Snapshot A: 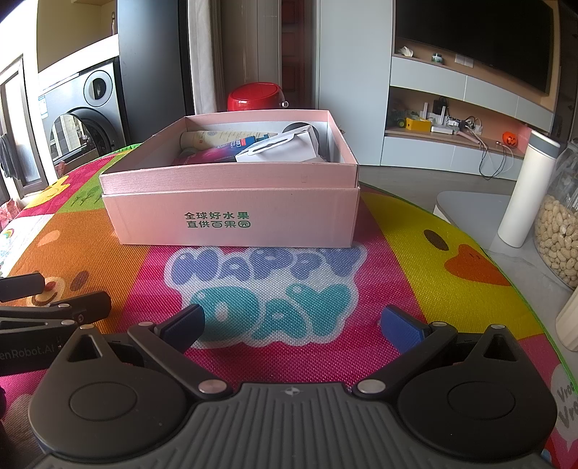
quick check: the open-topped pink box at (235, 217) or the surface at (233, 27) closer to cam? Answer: the open-topped pink box at (235, 217)
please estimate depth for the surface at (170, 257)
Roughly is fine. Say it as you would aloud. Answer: one hundred ninety-seven millimetres
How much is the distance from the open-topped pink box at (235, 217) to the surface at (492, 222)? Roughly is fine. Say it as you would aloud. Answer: five hundred forty-three millimetres
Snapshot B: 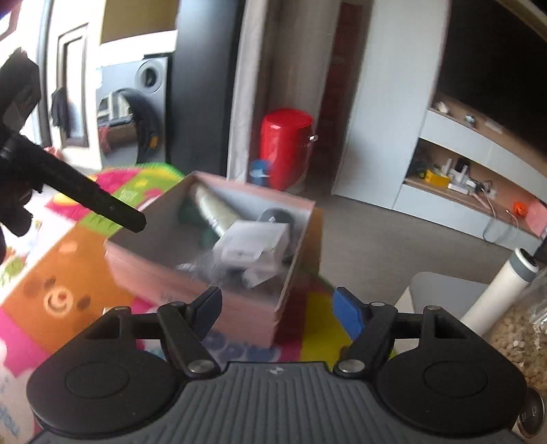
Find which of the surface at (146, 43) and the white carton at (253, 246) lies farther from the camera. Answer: the surface at (146, 43)
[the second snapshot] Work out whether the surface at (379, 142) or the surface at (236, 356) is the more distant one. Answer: the surface at (379, 142)
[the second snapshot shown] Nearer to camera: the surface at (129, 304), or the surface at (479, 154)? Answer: the surface at (129, 304)
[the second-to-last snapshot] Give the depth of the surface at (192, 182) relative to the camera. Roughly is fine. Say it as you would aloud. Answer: one hundred seventy-two millimetres
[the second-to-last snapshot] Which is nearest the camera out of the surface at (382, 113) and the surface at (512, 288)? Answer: the surface at (512, 288)
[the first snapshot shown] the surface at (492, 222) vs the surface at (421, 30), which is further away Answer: the surface at (421, 30)
